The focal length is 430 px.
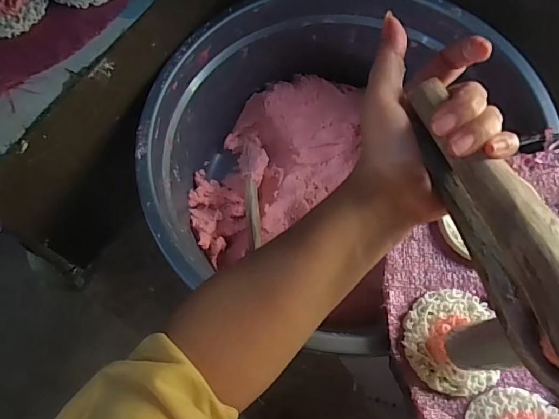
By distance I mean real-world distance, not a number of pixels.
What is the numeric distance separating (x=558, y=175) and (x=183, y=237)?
14.02 inches

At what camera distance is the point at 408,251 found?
382mm

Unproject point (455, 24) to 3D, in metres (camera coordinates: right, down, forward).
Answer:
(0.192, -0.203, 0.497)

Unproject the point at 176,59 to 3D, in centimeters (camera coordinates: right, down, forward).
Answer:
(-11.4, -16.4, 46.8)

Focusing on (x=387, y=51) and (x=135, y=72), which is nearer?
(x=387, y=51)

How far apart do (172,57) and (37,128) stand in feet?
0.560

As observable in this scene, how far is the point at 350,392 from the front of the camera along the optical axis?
0.503m

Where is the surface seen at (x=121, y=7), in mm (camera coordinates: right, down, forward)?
(-155, -197, 414)

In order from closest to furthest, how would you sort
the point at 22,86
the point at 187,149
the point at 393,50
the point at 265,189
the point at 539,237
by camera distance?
1. the point at 539,237
2. the point at 393,50
3. the point at 22,86
4. the point at 187,149
5. the point at 265,189

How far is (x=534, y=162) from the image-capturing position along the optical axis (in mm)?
417

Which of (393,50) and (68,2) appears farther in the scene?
(68,2)

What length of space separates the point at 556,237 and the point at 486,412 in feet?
0.544

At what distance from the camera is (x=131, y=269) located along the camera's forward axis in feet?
1.859

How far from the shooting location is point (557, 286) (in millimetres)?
231

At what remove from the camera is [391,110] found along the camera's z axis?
10.69 inches

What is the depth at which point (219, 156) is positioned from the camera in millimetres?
612

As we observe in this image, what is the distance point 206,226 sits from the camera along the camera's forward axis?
50.2 cm

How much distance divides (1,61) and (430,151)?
1.265 feet

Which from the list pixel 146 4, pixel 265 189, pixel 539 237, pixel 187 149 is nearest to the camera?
pixel 539 237

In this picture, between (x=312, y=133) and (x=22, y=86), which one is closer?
(x=22, y=86)

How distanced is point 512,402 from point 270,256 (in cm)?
22.1

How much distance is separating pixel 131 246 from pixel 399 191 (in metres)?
0.406

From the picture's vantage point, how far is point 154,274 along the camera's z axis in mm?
567
